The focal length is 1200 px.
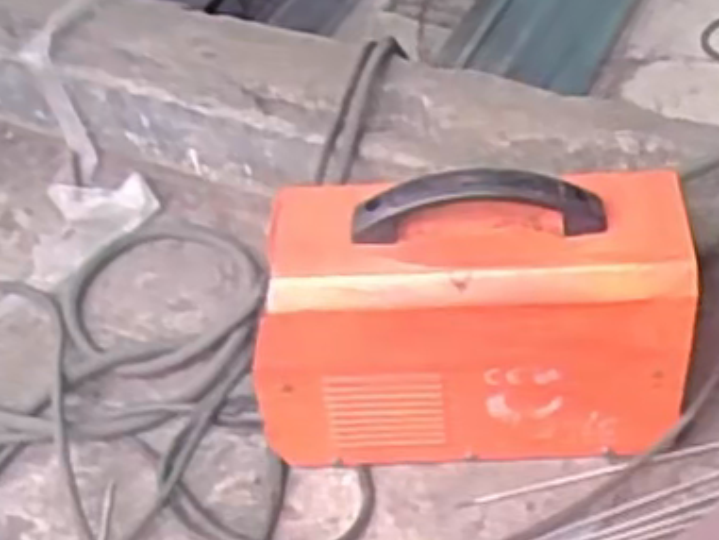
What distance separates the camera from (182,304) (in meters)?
1.16

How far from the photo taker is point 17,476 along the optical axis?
40.87 inches

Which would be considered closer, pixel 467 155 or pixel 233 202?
pixel 467 155

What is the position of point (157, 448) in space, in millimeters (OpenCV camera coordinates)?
(-175, 155, 1043)

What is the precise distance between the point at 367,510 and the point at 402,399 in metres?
0.10

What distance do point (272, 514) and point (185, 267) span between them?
1.013 feet

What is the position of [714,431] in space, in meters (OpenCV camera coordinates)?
(0.291, 0.132, 0.982)

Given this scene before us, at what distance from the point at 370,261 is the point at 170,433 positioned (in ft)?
0.94

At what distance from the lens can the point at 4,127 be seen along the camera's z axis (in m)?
1.36

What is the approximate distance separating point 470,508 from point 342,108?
0.41 meters

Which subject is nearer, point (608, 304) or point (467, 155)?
point (608, 304)

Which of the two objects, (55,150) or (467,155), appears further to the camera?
(55,150)

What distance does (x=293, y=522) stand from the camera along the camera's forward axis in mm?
975

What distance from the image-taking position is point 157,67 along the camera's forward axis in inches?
48.31

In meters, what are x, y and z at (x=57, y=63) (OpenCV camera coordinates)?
(-0.313, -0.214, 1.253)

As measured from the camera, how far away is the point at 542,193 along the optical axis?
860mm

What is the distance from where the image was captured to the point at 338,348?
2.928ft

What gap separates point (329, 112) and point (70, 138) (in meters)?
0.32

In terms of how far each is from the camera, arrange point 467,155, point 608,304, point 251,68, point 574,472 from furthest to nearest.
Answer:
1. point 251,68
2. point 467,155
3. point 574,472
4. point 608,304

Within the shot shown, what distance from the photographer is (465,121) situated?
3.707 ft

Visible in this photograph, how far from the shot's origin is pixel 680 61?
1791 millimetres

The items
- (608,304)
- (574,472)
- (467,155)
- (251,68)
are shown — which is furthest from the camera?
(251,68)

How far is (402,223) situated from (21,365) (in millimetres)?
437
